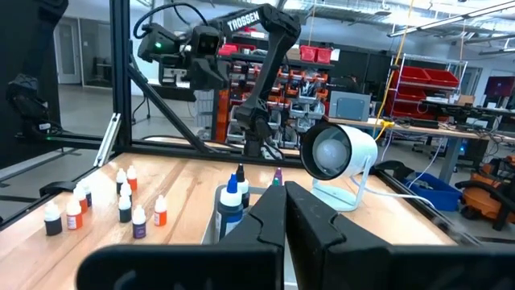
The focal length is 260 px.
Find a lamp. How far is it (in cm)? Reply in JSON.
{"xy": [339, 149], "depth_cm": 50.1}
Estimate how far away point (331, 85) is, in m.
2.310
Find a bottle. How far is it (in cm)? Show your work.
Pixel: (229, 209)
Edge pixels: (217, 207), (242, 207)
Span in pixels = 242 - 217 = 25 px
Real span ≈ 3.2 cm
Depth = focal length · real span / span in pixels = 260 · 3.2 / 25 = 33.3 cm
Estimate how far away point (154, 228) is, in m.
0.410
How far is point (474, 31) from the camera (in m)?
4.305
